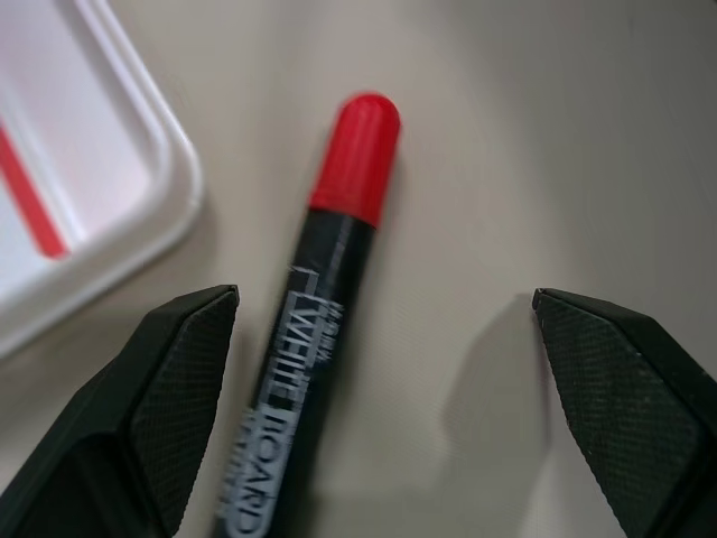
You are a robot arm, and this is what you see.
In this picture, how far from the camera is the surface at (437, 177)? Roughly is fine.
That's 11cm.

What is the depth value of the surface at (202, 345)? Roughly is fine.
Maybe 8cm.

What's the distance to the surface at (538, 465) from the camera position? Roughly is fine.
It's about 10cm away.

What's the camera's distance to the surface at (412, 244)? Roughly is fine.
I'd say 11cm.

